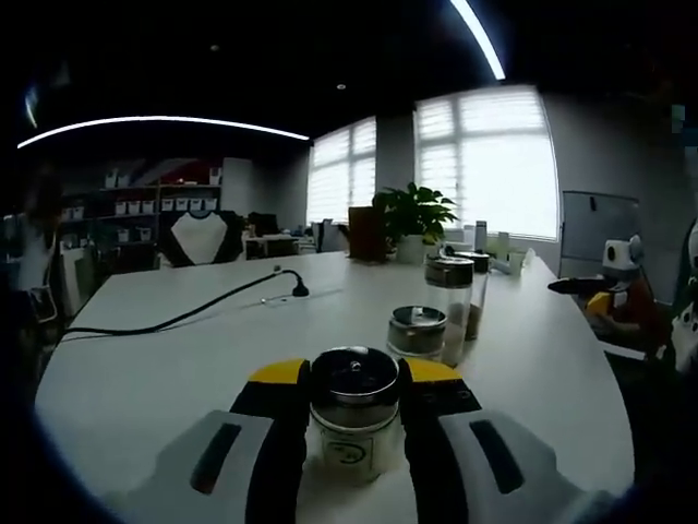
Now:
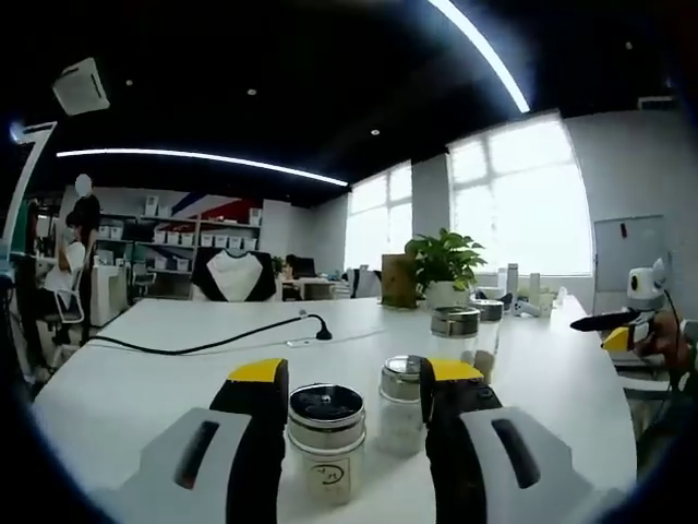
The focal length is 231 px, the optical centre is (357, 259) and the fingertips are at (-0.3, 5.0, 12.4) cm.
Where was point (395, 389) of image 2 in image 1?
[406, 342]
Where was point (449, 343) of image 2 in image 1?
[444, 293]
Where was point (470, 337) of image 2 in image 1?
[464, 288]
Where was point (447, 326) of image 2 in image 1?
[443, 275]
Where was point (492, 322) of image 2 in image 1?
[480, 274]
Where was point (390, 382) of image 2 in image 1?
[400, 335]
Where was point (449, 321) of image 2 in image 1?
[445, 270]
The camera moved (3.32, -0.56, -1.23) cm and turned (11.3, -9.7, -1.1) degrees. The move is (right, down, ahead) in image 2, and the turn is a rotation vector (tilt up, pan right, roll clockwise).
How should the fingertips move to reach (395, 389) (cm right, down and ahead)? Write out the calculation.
Match in image 1: (406, 342)
Lens distortion: noticeable, but triangulation still works here
Without the rotation = (406, 342) rotated by (-11.3, 9.7, 1.1) degrees = (454, 406)
Disparity in x = 454 - 395 = 59 px
Pixels from centre = 454 - 357 = 97 px
Depth = (focal length * move right - pixels from centre * move ahead) / disparity = (231 * 3.32 - 97 * (-1.23)) / 59 = (766.92 - (-119.31)) / 59 = 886.23 / 59 = 15.0 cm
Right of the camera ≈ 2.8 cm
Down from the camera ≈ 9.6 cm
From the fingertips = (right, down, depth) - fingertips = (2.8, 9.6, 15.0) - (-0.3, 5.0, 12.4) = (3.1, 4.6, 2.6) cm
Between the fingers? no
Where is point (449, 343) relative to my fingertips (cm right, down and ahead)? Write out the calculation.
Match in image 1: (444, 293)
Lens distortion: too large to triangulate
Depth by eye ≈ 20.5 cm
Right of the camera ≈ 9.2 cm
Down from the camera ≈ 8.3 cm
From the fingertips = (right, down, depth) - fingertips = (9.2, 8.3, 20.5) - (-0.3, 5.0, 12.4) = (9.5, 3.3, 8.1) cm
Between the fingers? no
